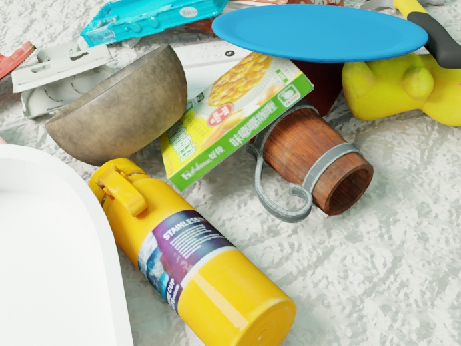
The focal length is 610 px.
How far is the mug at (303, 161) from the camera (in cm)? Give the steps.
Opposite edges: (272, 121), (347, 209)
Actual size parallel to the image plane ≈ 11.8 cm
Size in pixels = √((347 - 272)² + (209 - 121)²) = 116 px
Depth = focal length × actual size / size in pixels = 610 × 11.8 / 116 = 62.1 cm
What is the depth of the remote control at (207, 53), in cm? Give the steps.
Opposite edges: (180, 61), (250, 51)
Actual size parallel to the image plane ≈ 9.6 cm
Size in pixels = √((250 - 180)² + (61 - 51)²) = 71 px
Depth = focal length × actual size / size in pixels = 610 × 9.6 / 71 = 82.5 cm
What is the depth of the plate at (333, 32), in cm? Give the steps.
Opposite edges: (212, 27), (428, 39)
Actual size parallel to the image plane ≈ 23.1 cm
Size in pixels = √((428 - 212)² + (39 - 27)²) = 216 px
Depth = focal length × actual size / size in pixels = 610 × 23.1 / 216 = 65.2 cm
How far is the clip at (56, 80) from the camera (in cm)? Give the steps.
Opposite edges: (14, 92), (107, 46)
Actual size parallel to the image plane ≈ 13.4 cm
Size in pixels = √((107 - 14)² + (92 - 46)²) = 104 px
Depth = focal length × actual size / size in pixels = 610 × 13.4 / 104 = 78.6 cm
